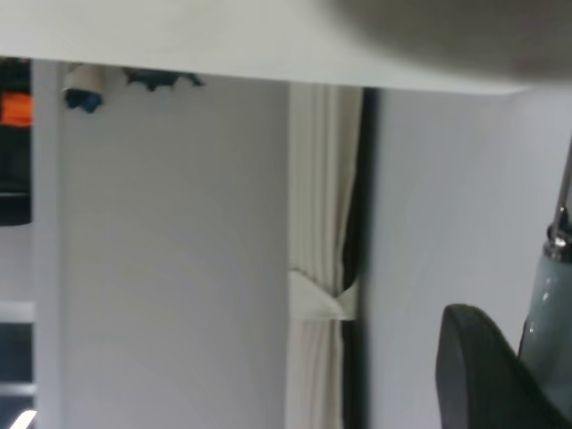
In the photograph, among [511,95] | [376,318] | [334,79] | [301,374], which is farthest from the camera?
[301,374]

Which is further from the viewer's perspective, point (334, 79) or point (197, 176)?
point (197, 176)

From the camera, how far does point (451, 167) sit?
79.6 cm

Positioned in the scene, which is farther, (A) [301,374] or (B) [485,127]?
(A) [301,374]

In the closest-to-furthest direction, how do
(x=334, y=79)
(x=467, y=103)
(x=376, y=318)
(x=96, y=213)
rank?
(x=334, y=79) < (x=467, y=103) < (x=376, y=318) < (x=96, y=213)

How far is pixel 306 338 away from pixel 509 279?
630 mm

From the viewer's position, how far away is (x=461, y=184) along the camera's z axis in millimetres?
770

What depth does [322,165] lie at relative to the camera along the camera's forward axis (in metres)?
1.130

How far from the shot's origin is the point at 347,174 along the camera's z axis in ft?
3.710

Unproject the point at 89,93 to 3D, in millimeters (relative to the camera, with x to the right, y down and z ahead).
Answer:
(-471, -298, 1285)

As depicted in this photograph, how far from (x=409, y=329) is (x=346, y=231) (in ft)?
0.891

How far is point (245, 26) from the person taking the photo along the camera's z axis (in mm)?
395

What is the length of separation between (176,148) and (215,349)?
0.541 m

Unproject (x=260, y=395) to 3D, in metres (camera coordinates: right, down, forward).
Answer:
(-0.087, 0.481, 1.514)

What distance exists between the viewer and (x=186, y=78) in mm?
1353

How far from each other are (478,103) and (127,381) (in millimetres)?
1142

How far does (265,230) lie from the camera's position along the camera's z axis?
145.2 cm

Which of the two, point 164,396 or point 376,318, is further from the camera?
point 164,396

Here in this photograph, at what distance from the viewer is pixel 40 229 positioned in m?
1.353

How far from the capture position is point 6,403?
366.1 cm

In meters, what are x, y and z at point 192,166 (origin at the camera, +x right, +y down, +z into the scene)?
(-0.254, -0.139, 1.397)

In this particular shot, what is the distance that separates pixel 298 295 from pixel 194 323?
0.374 m

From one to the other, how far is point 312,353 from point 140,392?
0.531 meters
